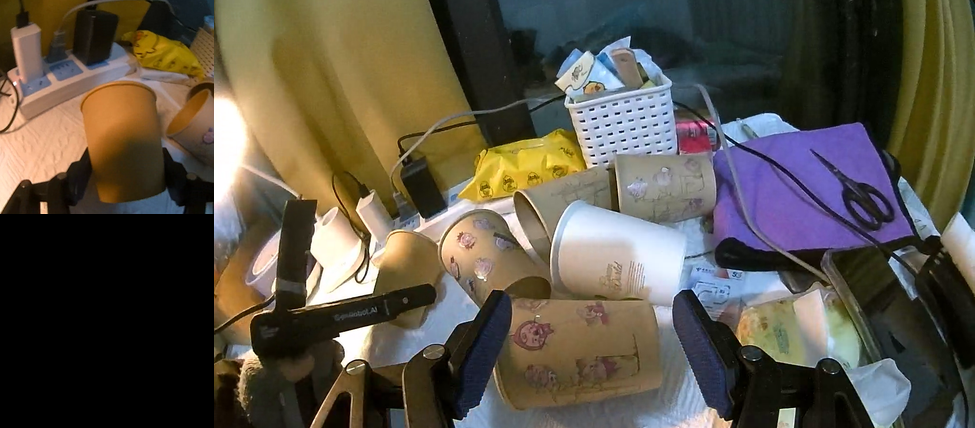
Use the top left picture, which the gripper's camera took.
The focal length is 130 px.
Please tell me the depth of the plain brown paper cup at (x=122, y=141) as seen from the camera. (Unit: inches) Answer: 3 in
I need to know: is the spot at pixel (x=18, y=83) over 9 in from the camera? (Y/N) Answer: N
Given the spot at pixel (x=151, y=99) and the white power strip at (x=65, y=80), return the one closer to the camera. Answer: the spot at pixel (x=151, y=99)
Give the depth of the spot at pixel (x=146, y=19) relative to the camera. (Unit: inches) Answer: 8 in
What's the range from the camera to the spot at pixel (x=73, y=104) in inches? Answer: 6 in
What's the z-distance of the spot at pixel (x=100, y=148) from the camera in inches? Answer: 3 in
Give me the direct distance from the plain brown paper cup at (x=122, y=141) to the white power strip at (x=65, y=80). (Unit: inches) Answer: 4 in
